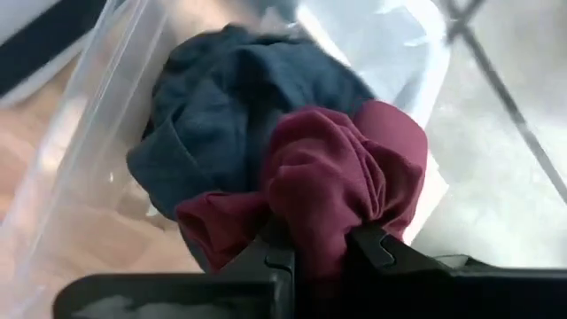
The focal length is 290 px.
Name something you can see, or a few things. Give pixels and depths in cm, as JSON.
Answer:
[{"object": "maroon cloth", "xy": [341, 185], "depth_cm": 8.2}]

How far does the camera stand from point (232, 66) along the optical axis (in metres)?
0.158

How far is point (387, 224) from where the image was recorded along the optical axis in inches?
3.64

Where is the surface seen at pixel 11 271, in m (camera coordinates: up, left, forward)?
(-0.089, 0.222, 0.230)

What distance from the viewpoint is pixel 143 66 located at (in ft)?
0.859

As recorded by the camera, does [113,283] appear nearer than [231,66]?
Yes

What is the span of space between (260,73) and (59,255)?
23.7 cm

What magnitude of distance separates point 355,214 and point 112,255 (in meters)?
0.259

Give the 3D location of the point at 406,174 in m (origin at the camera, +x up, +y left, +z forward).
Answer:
(-0.004, -0.038, 0.093)

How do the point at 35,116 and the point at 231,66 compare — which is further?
the point at 35,116

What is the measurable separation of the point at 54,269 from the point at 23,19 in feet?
0.658

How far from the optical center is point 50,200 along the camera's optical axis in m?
0.239

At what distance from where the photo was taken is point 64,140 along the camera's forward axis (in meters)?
0.242

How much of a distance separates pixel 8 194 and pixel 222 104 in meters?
0.209

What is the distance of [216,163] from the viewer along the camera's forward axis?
14.7 cm

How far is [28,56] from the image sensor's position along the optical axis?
22.0 centimetres

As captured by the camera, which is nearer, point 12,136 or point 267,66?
point 267,66

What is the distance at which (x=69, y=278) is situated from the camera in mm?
246
